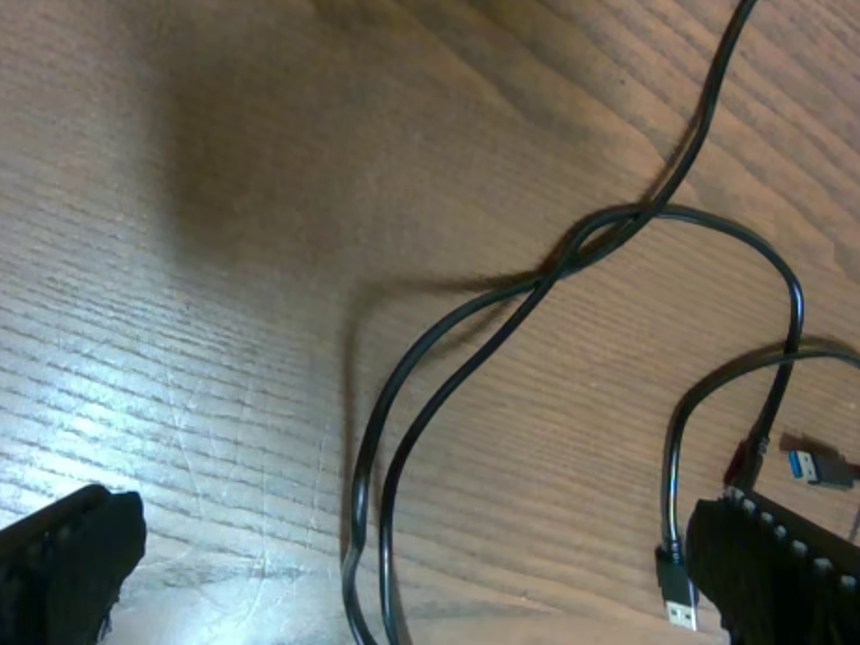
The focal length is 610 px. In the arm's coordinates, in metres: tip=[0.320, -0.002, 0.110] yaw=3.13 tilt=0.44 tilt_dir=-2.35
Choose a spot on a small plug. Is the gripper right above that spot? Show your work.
Small plug: at (683, 608)
Going straight down, the gripper lands at: (308, 357)
Error right in the image ≈ 0.162 m
Error up in the image ≈ -0.122 m
Image right, in the arm's axes = (cos(yaw), sin(yaw)) = (cos(3.13), sin(3.13)) = (-1.000, 0.012)
Image up, in the arm's axes = (-sin(yaw), cos(yaw)) = (-0.012, -1.000)
Move = error right × image right + error up × image up = 0.162 × (-1.000, 0.012) + (-0.122) × (-0.012, -1.000) = (-0.161, 0.124) m
Target = tip + move = (0.320, -0.002) + (-0.161, 0.124) = (0.159, 0.122) m
Distance to move = √((-0.161)² + 0.124²) = 0.203 m
Lined up (within 0.02 m)? 0.203 ≥ 0.02, so no
